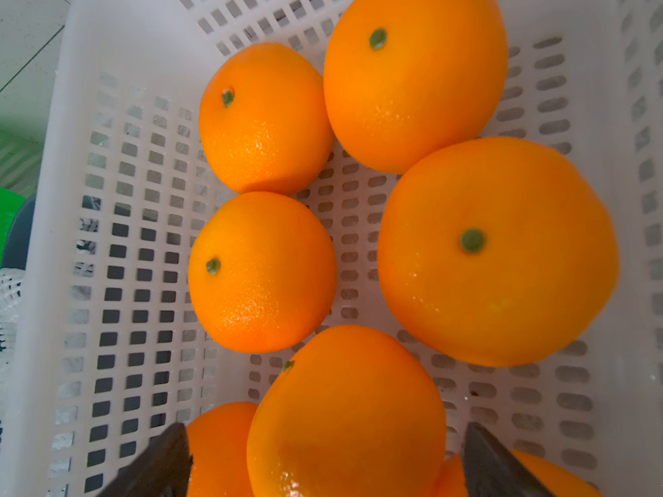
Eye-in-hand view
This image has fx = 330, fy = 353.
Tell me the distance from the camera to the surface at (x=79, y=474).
Roughly 14.8cm.
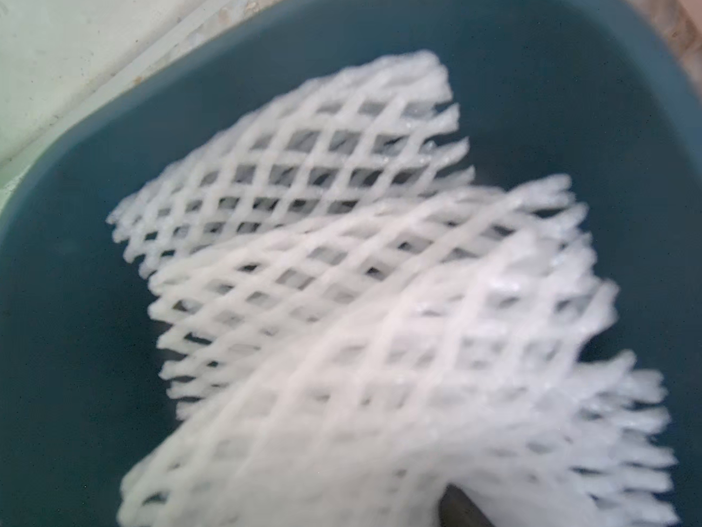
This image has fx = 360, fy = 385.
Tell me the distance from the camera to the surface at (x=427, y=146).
Roughly 9.4cm.
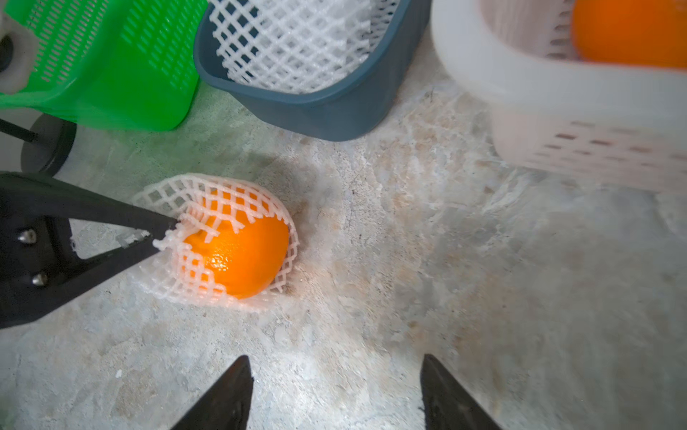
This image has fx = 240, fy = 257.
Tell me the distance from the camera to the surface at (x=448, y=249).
Roughly 15.7cm.
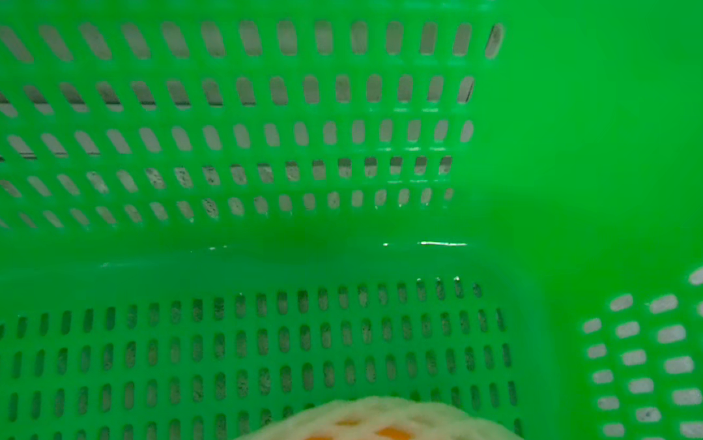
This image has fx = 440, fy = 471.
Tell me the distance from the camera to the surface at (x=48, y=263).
Roughly 14.3cm.
